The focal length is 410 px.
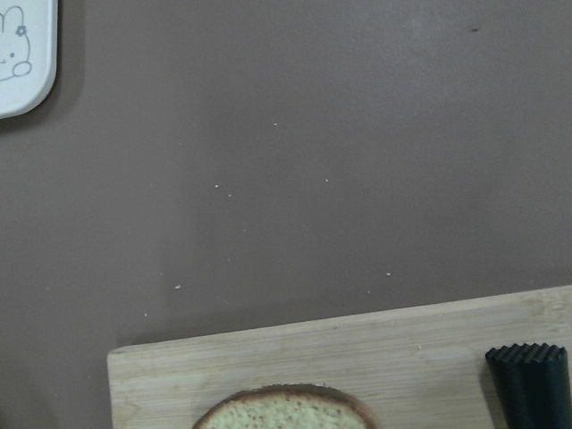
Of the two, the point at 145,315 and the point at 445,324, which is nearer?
the point at 445,324

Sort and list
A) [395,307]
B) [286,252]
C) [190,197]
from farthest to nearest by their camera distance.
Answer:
[190,197], [286,252], [395,307]

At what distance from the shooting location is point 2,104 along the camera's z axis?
1.069 feet

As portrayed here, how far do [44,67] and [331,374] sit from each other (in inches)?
12.19

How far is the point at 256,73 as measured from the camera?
0.909 ft

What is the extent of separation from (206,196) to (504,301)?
7.30 inches

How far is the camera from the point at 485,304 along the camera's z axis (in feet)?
0.69

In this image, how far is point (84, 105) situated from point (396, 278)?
25.6cm

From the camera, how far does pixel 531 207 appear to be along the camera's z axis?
0.738ft

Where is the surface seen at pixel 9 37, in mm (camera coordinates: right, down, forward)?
(-227, -144, 336)

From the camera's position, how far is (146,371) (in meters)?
0.25

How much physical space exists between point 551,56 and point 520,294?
5.32 inches

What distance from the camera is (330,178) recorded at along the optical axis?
25.6cm

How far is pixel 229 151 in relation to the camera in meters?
0.28

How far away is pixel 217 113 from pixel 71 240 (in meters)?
0.14

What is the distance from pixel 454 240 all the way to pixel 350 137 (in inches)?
3.40

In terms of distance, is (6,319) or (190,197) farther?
(6,319)

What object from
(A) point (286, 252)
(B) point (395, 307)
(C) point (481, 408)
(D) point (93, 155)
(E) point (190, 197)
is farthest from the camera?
(D) point (93, 155)

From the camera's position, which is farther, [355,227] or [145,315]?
[145,315]

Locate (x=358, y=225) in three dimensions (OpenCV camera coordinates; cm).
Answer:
(4.3, 0.7, 24.7)

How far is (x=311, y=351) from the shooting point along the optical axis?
0.23 metres

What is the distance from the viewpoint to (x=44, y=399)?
28.5 centimetres

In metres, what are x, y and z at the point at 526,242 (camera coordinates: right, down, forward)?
(0.130, 0.016, 0.223)
